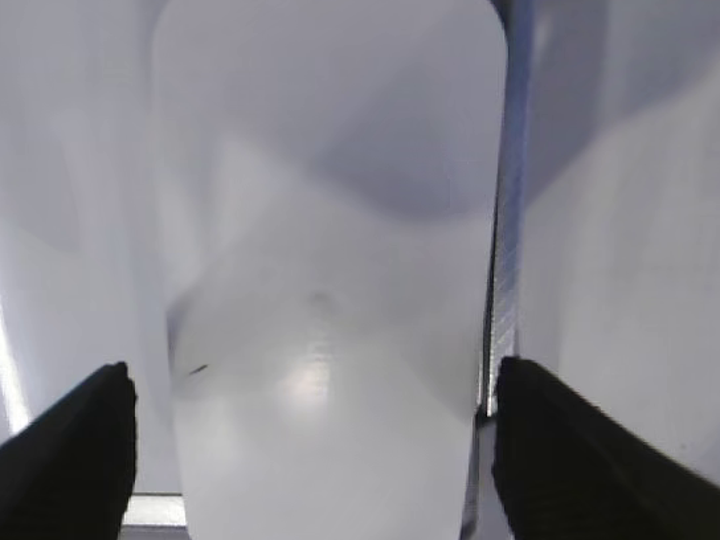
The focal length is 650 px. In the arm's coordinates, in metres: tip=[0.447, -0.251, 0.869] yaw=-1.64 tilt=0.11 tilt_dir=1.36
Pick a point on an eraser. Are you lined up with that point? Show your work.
Eraser: pixel (328, 277)
Where the gripper would land: (315, 375)
Gap right in the picture: about 0.003 m
Gap up in the picture: about 0.021 m
Picture right, in the arm's axes = (cos(yaw), sin(yaw)) = (cos(-1.64), sin(-1.64)) = (-0.069, -0.998)
Picture up, in the arm's axes = (-sin(yaw), cos(yaw)) = (0.998, -0.069)
Move = gap right * picture right + gap up * picture up = 0.003 * (-0.069, -0.998) + 0.021 * (0.998, -0.069) = (0.021, -0.004) m
New position = tip + move = (0.447, -0.251) + (0.021, -0.004) = (0.468, -0.255) m
Length of the move = sqrt(0.021^2 + (-0.004)^2) = 0.021 m
Lined up (within 0.02 m)? 0.021 >= 0.02, so no
